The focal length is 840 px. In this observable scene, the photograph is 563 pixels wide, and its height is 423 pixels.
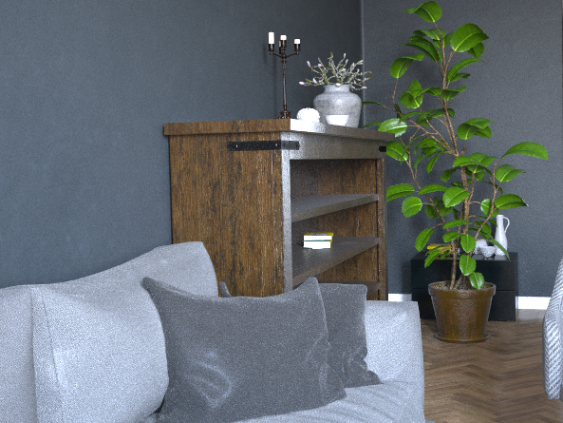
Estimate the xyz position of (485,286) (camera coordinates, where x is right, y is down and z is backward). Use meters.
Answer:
(1.19, 0.44, -4.86)

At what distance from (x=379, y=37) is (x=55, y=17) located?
388 centimetres

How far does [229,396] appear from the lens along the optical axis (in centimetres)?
192

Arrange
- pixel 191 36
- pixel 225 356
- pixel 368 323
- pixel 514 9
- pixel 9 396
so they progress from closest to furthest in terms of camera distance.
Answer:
pixel 9 396 → pixel 225 356 → pixel 368 323 → pixel 191 36 → pixel 514 9

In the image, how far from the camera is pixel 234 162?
2848mm

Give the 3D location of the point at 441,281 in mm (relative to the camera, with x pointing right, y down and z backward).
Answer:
(943, 413, -4921)

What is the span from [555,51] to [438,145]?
4.50 feet

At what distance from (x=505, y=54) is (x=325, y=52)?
55.5 inches

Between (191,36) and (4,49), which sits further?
(191,36)

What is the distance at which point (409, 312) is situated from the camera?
8.08ft

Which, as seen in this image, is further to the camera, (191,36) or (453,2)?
(453,2)

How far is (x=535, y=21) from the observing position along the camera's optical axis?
555 cm

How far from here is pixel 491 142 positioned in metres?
5.69

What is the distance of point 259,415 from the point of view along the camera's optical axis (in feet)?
6.64

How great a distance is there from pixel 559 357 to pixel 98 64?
1.57 meters

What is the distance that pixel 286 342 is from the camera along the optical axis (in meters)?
2.05

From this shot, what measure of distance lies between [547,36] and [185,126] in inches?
138

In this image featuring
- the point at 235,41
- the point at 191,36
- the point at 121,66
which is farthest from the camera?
the point at 235,41

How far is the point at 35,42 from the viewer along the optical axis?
86.7 inches

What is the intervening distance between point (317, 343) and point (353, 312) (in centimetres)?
25

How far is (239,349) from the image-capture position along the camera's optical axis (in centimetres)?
197

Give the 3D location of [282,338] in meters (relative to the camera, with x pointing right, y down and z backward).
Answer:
(0.00, 0.31, -2.03)

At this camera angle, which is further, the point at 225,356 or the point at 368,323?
the point at 368,323
